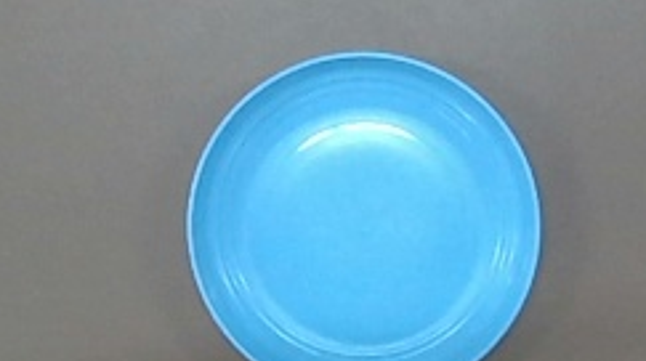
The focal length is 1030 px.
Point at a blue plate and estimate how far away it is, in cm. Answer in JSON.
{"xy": [365, 200], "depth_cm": 58.9}
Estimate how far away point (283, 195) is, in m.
0.590
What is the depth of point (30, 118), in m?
0.592
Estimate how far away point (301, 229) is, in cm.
59.1
